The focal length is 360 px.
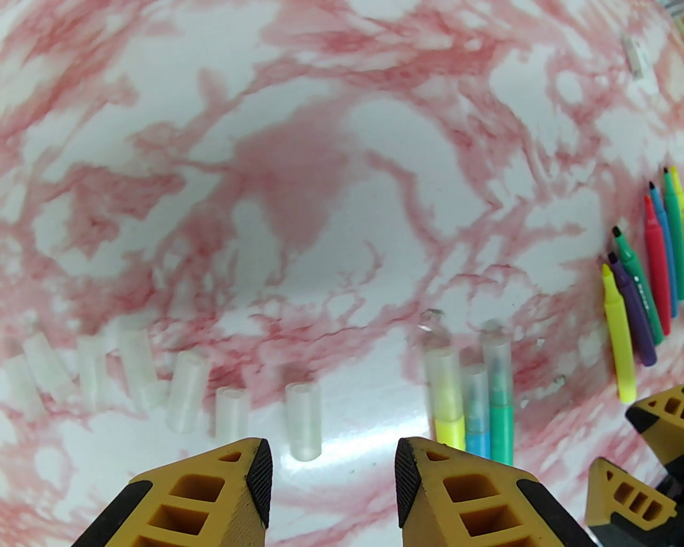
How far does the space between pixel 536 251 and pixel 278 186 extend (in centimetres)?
13.8

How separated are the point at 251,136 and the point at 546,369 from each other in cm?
20.3

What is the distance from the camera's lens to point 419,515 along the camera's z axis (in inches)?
2.55

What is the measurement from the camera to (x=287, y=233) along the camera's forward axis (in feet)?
0.508

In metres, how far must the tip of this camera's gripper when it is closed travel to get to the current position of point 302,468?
0.088

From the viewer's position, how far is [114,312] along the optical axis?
14.5 centimetres

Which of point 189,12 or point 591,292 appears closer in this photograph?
point 189,12

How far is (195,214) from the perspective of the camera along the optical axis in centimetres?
14.8

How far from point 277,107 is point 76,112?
108 millimetres

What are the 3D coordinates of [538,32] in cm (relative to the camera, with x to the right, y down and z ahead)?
(14.1, -16.6, 16.8)

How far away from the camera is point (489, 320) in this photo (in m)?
0.172

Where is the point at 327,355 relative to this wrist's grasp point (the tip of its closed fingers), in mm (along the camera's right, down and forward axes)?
(4, -10, 69)

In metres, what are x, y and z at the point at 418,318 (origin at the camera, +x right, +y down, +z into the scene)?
(0.041, 0.020, 0.166)

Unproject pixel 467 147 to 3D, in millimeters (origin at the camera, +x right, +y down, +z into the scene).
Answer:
(68, -64, 164)

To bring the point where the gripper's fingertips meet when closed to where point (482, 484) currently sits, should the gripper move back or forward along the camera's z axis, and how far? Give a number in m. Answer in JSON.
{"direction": "back", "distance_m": 0.026}

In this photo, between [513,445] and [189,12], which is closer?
[189,12]

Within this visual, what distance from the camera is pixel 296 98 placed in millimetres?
151

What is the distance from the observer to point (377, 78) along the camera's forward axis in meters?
0.155

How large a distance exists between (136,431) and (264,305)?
0.096m

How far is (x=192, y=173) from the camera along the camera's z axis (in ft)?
0.481

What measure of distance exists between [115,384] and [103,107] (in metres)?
0.137

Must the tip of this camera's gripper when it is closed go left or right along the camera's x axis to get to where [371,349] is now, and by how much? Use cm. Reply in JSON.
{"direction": "right", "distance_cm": 2.4}

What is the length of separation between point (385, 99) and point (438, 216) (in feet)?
0.202

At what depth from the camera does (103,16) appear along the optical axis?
0.129m

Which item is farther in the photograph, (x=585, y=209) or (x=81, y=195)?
(x=585, y=209)
